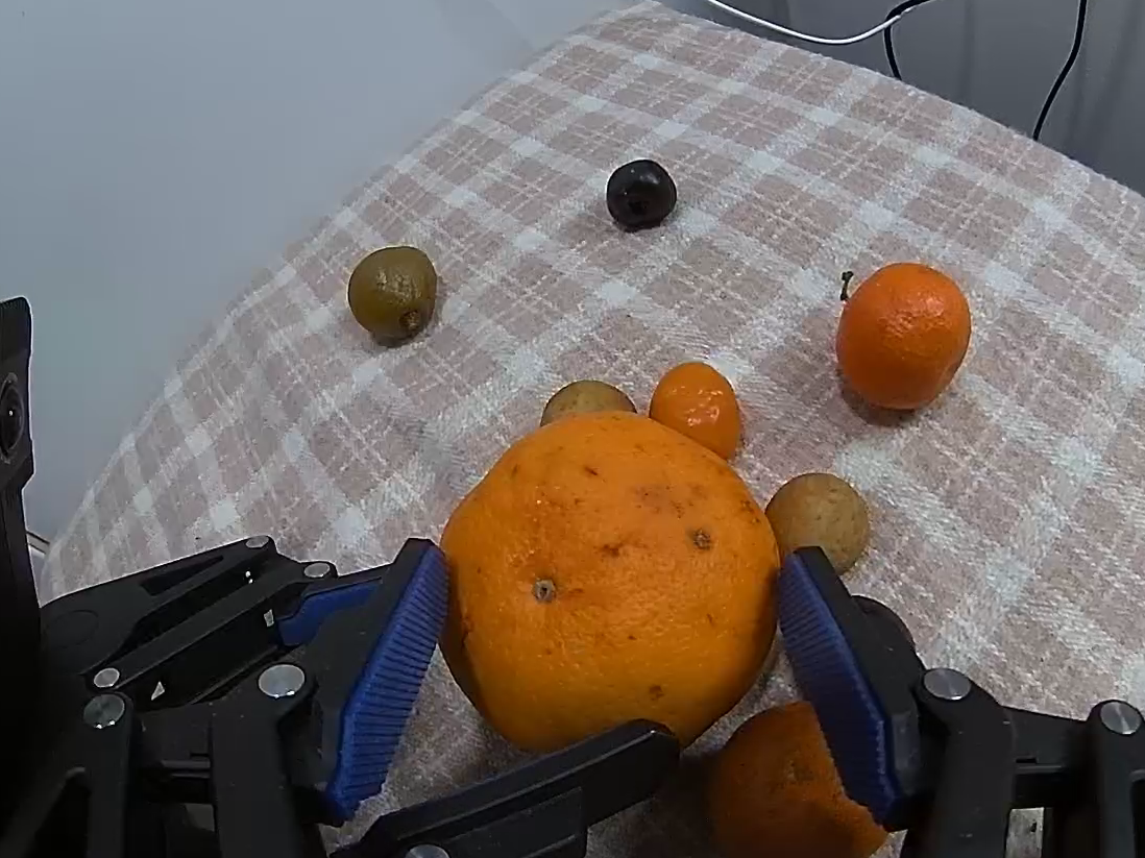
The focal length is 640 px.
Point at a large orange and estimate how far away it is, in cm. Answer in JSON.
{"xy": [610, 559], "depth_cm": 10.8}
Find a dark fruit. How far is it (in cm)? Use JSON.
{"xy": [639, 192], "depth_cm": 21.1}
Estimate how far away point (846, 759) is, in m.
0.07
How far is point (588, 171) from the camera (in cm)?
24.8
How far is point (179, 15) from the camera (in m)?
0.19
